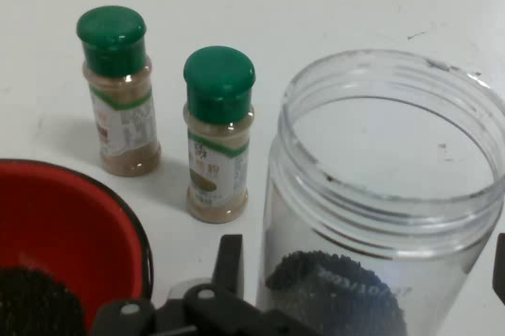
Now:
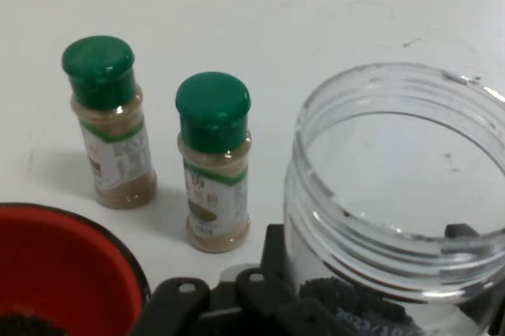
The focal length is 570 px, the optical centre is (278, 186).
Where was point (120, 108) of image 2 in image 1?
[129, 76]
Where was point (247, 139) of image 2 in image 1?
[249, 113]
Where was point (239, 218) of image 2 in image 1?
[238, 190]
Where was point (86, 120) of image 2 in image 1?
[96, 86]
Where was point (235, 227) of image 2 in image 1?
[233, 199]
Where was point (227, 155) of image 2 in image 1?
[230, 127]
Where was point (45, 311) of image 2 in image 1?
[48, 266]
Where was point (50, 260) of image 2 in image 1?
[55, 217]
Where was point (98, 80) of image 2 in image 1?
[110, 48]
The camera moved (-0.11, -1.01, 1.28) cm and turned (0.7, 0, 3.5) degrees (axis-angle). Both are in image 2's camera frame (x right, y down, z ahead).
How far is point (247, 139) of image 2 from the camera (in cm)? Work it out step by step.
Match in image 1: (249, 113)
Lens distortion: small
With the camera's turn undone = (249, 113) rotated by (-0.7, 0, -3.5) degrees = (245, 122)
Disparity in y = 122 - 139 = -17 px
Pixels from centre = 122 - 186 = -64 px
Depth = (focal length * move down - pixels from centre * move ahead) / disparity = (570 * (-1.01) - (-64) * 1.28) / (-17) = (-575.7 - (-81.92)) / (-17) = -493.78 / (-17) = 29.0 cm
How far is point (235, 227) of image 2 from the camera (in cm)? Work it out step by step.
Match in image 1: (233, 199)
Lens distortion: small
With the camera's turn undone = (233, 199) rotated by (-0.7, 0, -3.5) degrees = (234, 209)
Disparity in y = 209 - 227 = -18 px
Pixels from centre = 209 - 186 = 23 px
Depth = (focal length * move down - pixels from centre * move ahead) / disparity = (570 * (-1.01) - 23 * 1.28) / (-18) = (-575.7 - 29.44) / (-18) = -605.14 / (-18) = 33.6 cm
